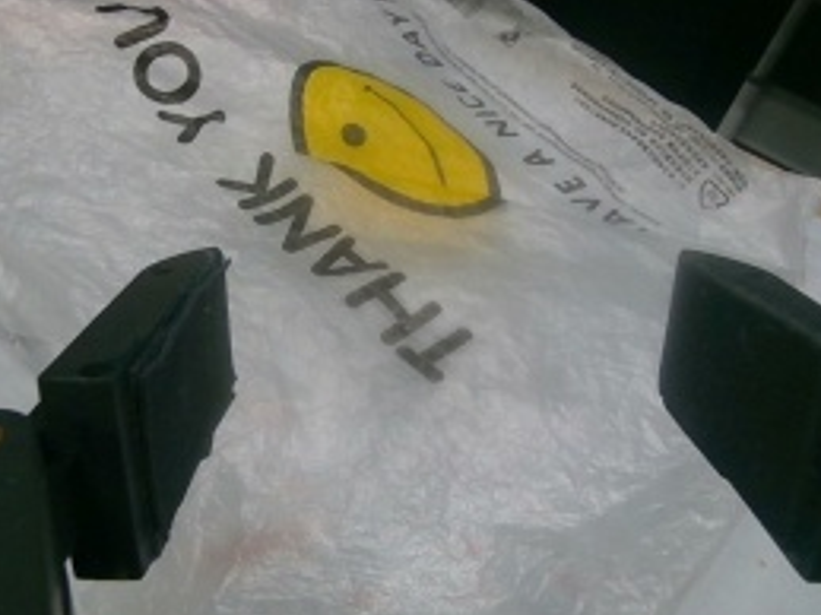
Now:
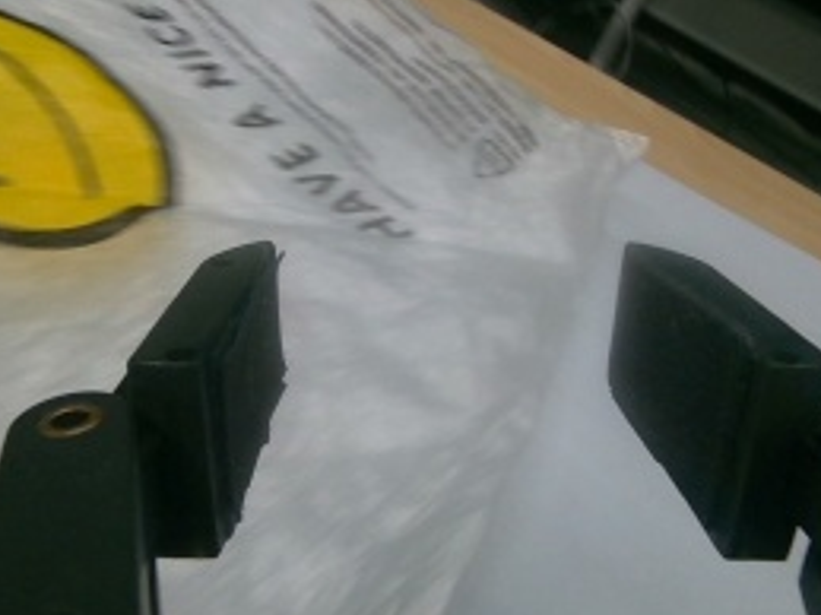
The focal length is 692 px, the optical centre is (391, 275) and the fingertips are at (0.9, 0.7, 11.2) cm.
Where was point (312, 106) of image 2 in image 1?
[574, 152]
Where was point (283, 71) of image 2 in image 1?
[551, 128]
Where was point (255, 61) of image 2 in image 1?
[529, 121]
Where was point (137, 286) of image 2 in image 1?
[495, 246]
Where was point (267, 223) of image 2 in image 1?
[562, 225]
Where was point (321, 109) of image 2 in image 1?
[582, 155]
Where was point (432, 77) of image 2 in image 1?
[667, 135]
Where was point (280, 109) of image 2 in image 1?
[552, 153]
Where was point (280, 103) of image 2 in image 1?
[552, 148]
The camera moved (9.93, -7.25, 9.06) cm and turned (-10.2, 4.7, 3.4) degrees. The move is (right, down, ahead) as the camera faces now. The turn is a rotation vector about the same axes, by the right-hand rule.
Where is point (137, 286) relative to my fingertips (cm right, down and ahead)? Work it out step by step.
Same point in image 1: (495, 246)
Lens distortion: small
With the camera's turn undone = (495, 246) rotated by (10.2, -4.7, -3.4) degrees = (434, 117)
Disparity in x = 434 - 137 = 297 px
Pixels from centre = 434 - 391 = 43 px
Depth = (focal length × move right - pixels from centre × move ahead) / disparity = (692 × 9.93 - 43 × 9.06) / 297 = (6871.56 - 389.58) / 297 = 6481.98 / 297 = 21.8 cm
Right of the camera = (x - centre x) × depth / focal length = (137 - 391) × 21.8 / 692 = -8.0 cm
Down from the camera = (y - centre y) × depth / focal length = (286 - 275) × 21.8 / 692 = 0.3 cm
Offset = (right, down, depth) - fingertips = (-8.0, 0.3, 21.8) - (0.9, 0.7, 11.2) = (-8.9, -0.4, 10.6) cm
Between the fingers? no
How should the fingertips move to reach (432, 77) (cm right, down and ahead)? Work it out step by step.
Same point in image 1: (667, 135)
Lens distortion: small
With the camera's turn undone = (667, 135) rotated by (10.2, -4.7, -3.4) degrees = (604, -9)
Disparity in x = 604 - 432 = 172 px
Pixels from centre = 604 - 391 = 213 px
Depth = (focal length × move right - pixels from centre × move ahead) / disparity = (692 × 9.93 - 213 × 9.06) / 172 = (6871.56 - 1929.78) / 172 = 4941.78 / 172 = 28.7 cm
Right of the camera = (x - centre x) × depth / focal length = (432 - 391) × 28.7 / 692 = 1.7 cm
Down from the camera = (y - centre y) × depth / focal length = (77 - 275) × 28.7 / 692 = -8.2 cm
Offset = (right, down, depth) - fingertips = (1.7, -8.2, 28.7) - (0.9, 0.7, 11.2) = (0.8, -8.9, 17.5) cm
Between the fingers? no
